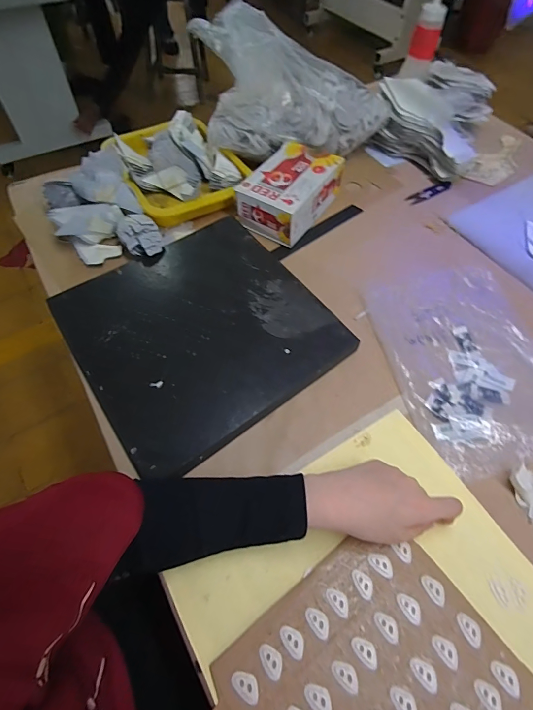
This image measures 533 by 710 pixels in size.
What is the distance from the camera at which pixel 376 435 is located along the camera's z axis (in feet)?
1.451

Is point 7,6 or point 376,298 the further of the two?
point 7,6

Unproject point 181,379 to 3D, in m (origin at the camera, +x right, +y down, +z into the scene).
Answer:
(-0.103, 0.028, 0.442)

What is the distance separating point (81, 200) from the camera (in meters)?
0.552

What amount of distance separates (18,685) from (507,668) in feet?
1.261

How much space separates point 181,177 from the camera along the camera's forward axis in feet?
2.024

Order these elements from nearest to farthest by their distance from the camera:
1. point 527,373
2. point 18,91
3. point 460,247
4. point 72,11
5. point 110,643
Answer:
point 110,643 < point 527,373 < point 460,247 < point 18,91 < point 72,11

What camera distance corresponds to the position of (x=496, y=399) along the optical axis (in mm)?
461

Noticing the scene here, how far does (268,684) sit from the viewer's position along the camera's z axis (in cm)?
32.0

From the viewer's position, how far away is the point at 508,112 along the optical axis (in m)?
1.897

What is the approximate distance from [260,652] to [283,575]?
0.202ft

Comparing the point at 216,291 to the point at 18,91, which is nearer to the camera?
the point at 216,291

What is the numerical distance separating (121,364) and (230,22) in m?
0.493

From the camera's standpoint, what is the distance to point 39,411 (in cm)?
118.0

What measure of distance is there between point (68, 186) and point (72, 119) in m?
1.356

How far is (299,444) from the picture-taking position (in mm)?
434

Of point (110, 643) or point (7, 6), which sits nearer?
point (110, 643)

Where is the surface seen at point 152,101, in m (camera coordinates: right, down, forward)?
(-0.619, -1.378, 1.964)

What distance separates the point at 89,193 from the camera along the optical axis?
1.719 ft

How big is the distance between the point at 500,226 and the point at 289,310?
1.340 ft

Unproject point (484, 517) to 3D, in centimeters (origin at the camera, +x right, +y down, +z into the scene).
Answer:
(22.6, 16.9, 39.6)

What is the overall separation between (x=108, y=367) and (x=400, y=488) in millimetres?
348

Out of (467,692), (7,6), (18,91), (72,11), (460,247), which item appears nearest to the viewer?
(467,692)
